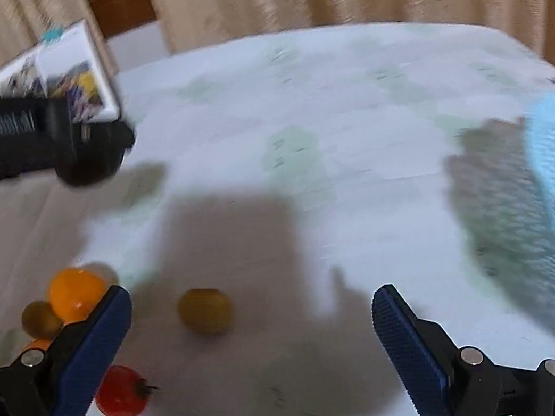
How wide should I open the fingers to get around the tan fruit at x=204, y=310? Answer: 2.9 cm
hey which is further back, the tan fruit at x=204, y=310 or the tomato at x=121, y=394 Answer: the tan fruit
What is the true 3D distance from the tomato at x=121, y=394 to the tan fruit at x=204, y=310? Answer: 6.0 cm
